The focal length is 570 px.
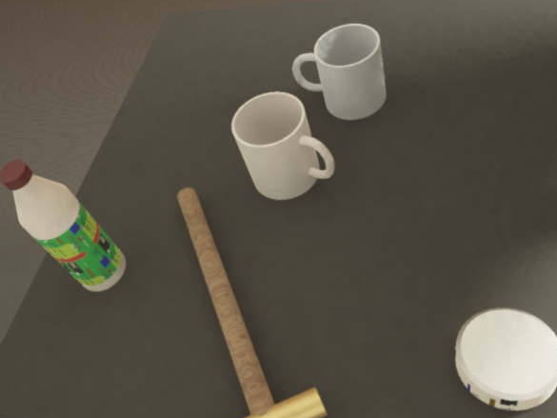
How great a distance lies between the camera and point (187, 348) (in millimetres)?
626

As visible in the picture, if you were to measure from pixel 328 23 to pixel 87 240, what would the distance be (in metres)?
0.509

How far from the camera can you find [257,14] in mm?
956

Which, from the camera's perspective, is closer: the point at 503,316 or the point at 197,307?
the point at 503,316

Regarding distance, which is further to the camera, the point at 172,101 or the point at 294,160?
the point at 172,101

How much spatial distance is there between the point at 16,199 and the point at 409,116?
0.482 meters

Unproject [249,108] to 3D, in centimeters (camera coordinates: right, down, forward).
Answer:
(-3.5, -12.2, 69.2)

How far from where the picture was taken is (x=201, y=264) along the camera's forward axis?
662 mm

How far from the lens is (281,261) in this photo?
0.664 m

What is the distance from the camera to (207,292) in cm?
66.2

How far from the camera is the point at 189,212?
0.705 metres

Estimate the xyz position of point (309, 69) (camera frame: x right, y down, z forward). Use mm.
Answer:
(45, -203, 845)

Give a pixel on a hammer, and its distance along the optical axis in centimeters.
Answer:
(241, 343), 58.8 centimeters

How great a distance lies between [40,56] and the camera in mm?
2525

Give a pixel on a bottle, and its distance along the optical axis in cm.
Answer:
(64,228), 60.1 cm

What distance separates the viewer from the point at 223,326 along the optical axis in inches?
23.92

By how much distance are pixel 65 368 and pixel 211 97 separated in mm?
439

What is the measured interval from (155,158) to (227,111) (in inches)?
4.90

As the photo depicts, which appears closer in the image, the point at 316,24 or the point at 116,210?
the point at 116,210

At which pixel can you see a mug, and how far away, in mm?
(283, 158), 656 mm
